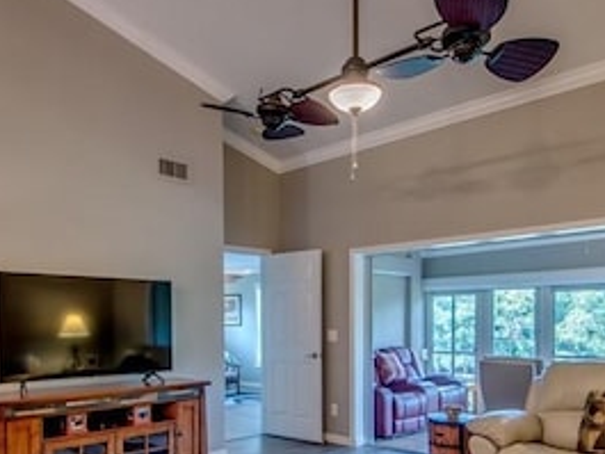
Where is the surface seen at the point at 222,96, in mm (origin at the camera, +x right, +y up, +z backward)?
(-738, 1155, -5809)

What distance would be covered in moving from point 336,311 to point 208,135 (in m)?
2.19

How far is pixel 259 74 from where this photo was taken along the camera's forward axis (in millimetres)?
5452

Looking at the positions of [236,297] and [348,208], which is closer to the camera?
[348,208]

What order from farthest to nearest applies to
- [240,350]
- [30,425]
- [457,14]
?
[240,350] → [30,425] → [457,14]

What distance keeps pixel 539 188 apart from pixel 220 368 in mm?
3257

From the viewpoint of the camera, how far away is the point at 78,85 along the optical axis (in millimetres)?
4888

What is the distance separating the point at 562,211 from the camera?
4596mm

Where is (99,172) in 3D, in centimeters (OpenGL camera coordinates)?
(-163, 39, -490)

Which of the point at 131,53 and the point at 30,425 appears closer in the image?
the point at 30,425

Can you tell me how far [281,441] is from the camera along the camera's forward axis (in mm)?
6173

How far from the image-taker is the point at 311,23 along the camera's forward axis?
4.68m

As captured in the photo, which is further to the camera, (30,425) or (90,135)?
(90,135)

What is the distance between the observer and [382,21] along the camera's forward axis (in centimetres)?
441

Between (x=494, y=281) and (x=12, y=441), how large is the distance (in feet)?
21.4

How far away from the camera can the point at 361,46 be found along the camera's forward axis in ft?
15.3

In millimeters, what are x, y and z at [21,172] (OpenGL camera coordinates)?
(-2054, 352, -4490)

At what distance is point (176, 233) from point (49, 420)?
2002mm

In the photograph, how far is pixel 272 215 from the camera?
686cm

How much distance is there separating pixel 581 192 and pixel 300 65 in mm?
2496

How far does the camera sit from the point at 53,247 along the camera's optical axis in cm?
456

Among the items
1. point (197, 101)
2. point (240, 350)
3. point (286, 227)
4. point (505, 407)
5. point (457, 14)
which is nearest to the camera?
point (457, 14)

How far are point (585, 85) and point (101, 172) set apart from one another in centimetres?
383
